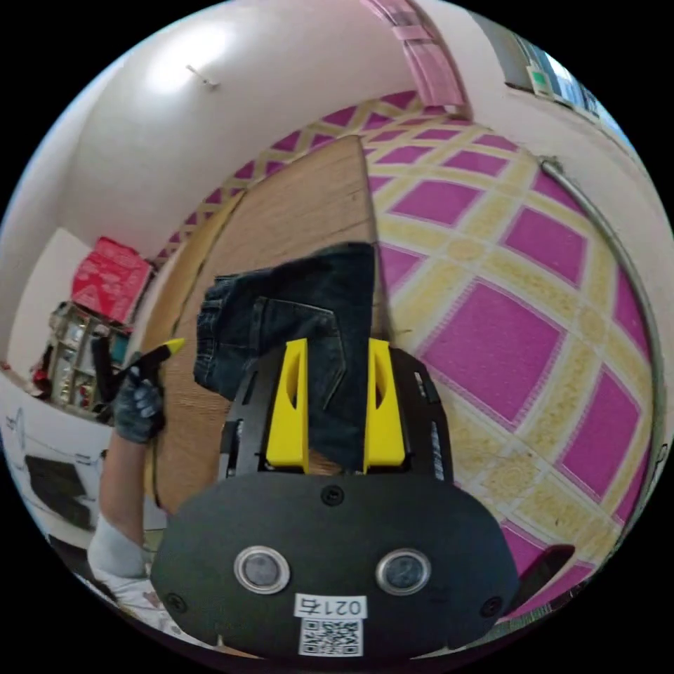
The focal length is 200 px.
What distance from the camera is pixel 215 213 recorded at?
5.073 ft

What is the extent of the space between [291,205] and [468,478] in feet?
3.52

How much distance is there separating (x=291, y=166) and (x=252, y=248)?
1.04 metres

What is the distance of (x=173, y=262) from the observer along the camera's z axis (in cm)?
170.6

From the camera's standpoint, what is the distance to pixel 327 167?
32.09 inches

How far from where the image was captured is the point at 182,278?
1.12m

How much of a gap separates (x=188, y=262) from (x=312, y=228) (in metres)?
1.32

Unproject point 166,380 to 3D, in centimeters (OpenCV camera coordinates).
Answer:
(-79.6, 18.1, 69.1)

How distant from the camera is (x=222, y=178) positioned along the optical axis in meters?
1.30

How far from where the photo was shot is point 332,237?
522 millimetres

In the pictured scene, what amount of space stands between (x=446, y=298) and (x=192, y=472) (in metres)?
0.82

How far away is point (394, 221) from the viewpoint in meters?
0.45

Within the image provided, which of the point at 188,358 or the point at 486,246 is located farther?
the point at 188,358

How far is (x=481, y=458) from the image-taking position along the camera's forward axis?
0.695 ft

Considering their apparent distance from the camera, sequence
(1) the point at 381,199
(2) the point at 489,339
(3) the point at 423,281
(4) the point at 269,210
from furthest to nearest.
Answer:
(4) the point at 269,210
(1) the point at 381,199
(3) the point at 423,281
(2) the point at 489,339

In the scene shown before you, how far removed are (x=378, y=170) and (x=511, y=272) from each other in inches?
26.01

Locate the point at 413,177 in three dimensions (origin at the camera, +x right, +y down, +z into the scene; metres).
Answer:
(0.252, -0.553, 0.503)

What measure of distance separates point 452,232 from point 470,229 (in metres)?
0.05

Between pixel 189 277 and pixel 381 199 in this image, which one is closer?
pixel 381 199

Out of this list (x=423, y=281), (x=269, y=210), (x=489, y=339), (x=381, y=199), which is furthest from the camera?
(x=269, y=210)

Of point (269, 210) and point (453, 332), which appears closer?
point (453, 332)

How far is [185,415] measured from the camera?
0.53 m

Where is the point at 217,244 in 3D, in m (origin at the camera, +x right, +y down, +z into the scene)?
(-0.783, -0.614, 1.035)
